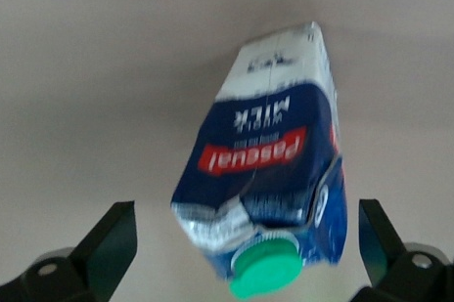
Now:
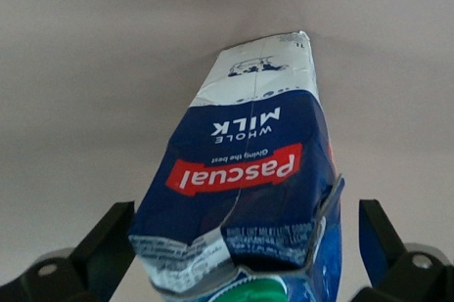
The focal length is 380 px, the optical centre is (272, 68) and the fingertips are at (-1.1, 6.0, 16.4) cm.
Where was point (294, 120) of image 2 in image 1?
[300, 108]
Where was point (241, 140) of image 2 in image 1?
[257, 129]
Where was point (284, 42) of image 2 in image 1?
[296, 35]
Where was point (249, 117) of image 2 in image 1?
[265, 106]
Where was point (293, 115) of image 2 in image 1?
[299, 104]
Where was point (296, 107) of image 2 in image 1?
[303, 97]
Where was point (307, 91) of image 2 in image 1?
[314, 81]
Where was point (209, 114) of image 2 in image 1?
[232, 105]
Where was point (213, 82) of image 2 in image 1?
[235, 76]
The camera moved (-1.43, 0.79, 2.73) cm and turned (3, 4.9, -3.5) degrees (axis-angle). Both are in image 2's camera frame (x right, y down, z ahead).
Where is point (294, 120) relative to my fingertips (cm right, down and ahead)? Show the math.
In image 1: (300, 108)
Lens distortion: small
Corrected for the turn = (300, 108) rotated by (-3, -4.9, 3.5) degrees = (264, 129)
Parallax in x = 264 - 294 = -30 px
Pixels from centre = 264 - 272 = -8 px
Depth = (focal length × move right - pixels from centre × move ahead) / parallax = (380 × (-1.43) - (-8) × 2.73) / (-30) = (-543.4 - (-21.84)) / (-30) = -521.56 / (-30) = 17.4 cm
Right of the camera = (x - centre x) × depth / focal length = (294 - 272) × 17.4 / 380 = 1.0 cm
Down from the camera = (y - centre y) × depth / focal length = (120 - 68) × 17.4 / 380 = 2.4 cm
Offset = (right, down, depth) - fingertips = (1.0, 2.4, 17.4) - (-1.1, 6.0, 16.4) = (2.1, -3.6, 1.0) cm
Is that point where the fingertips would close? no
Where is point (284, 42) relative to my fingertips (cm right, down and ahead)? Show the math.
In image 1: (296, 35)
Lens distortion: small
Corrected for the turn = (296, 35) rotated by (-3, -4.9, 3.5) degrees = (265, 56)
Parallax in x = 265 - 284 = -19 px
Pixels from centre = 265 - 272 = -7 px
Depth = (focal length × move right - pixels from centre × move ahead) / parallax = (380 × (-1.43) - (-7) × 2.73) / (-19) = (-543.4 - (-19.11)) / (-19) = -524.29 / (-19) = 27.6 cm
Right of the camera = (x - centre x) × depth / focal length = (284 - 272) × 27.6 / 380 = 0.9 cm
Down from the camera = (y - centre y) × depth / focal length = (42 - 68) × 27.6 / 380 = -1.9 cm
Offset = (right, down, depth) - fingertips = (0.9, -1.9, 27.6) - (-1.1, 6.0, 16.4) = (2.0, -7.9, 11.2) cm
Is that point where the fingertips would close? no
